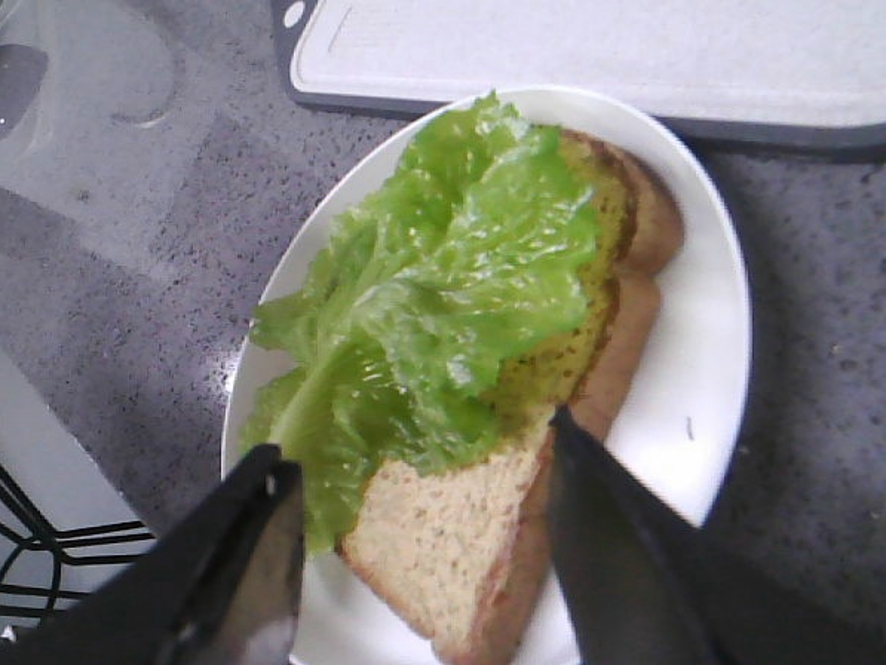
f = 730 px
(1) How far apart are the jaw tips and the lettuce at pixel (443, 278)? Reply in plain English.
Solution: The Euclidean distance from the gripper fingertips to the lettuce at pixel (443, 278) is 0.091 meters.
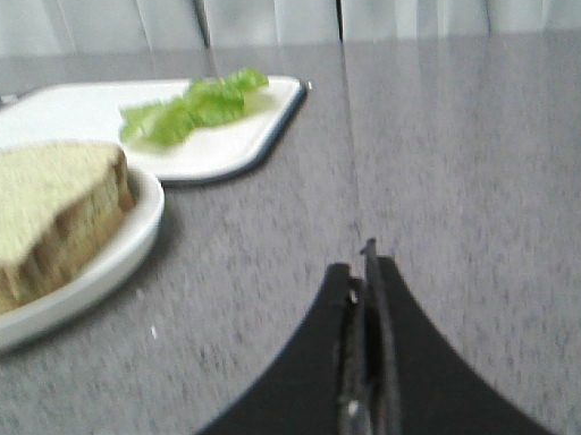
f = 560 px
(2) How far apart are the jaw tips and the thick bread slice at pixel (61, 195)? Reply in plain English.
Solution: The Euclidean distance from the gripper fingertips to the thick bread slice at pixel (61, 195) is 0.253 meters.
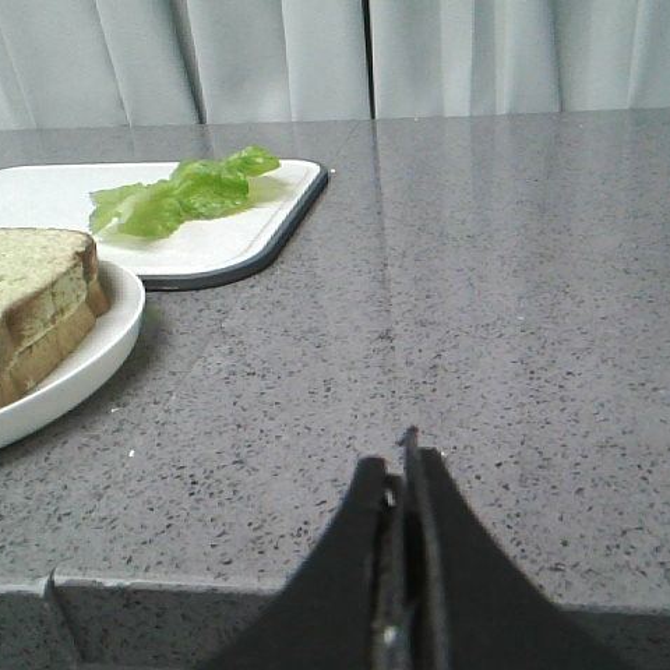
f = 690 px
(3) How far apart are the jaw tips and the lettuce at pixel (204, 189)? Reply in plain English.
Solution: The Euclidean distance from the gripper fingertips to the lettuce at pixel (204, 189) is 0.402 meters.
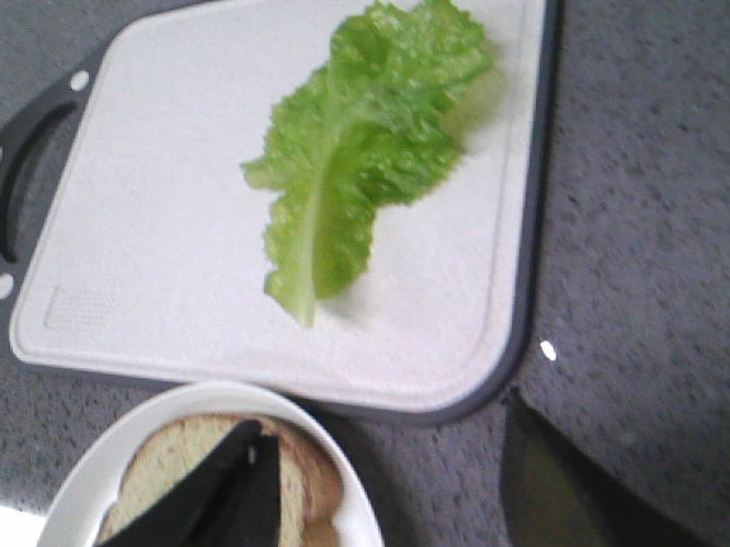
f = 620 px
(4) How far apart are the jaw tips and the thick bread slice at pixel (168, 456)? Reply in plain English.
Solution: The Euclidean distance from the gripper fingertips to the thick bread slice at pixel (168, 456) is 0.172 meters.
